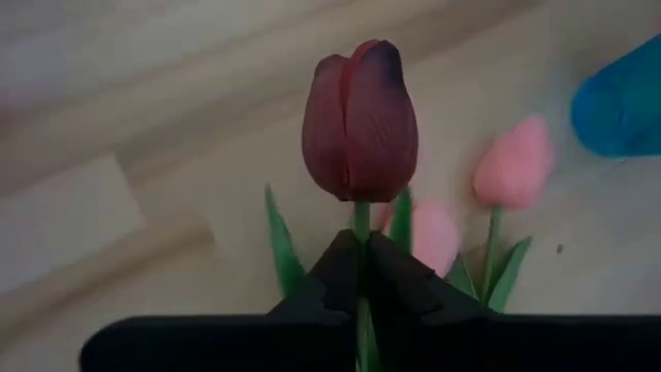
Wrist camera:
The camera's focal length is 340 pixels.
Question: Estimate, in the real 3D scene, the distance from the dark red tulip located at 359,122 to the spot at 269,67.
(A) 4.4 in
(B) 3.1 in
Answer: A

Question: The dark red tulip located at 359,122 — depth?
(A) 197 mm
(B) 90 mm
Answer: B

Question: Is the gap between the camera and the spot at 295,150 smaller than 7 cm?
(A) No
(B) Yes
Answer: A

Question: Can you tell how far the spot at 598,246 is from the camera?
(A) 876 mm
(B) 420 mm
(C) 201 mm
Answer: C

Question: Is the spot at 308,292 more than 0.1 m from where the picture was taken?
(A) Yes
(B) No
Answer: B

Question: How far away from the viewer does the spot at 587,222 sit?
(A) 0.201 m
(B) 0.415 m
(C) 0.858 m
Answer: A

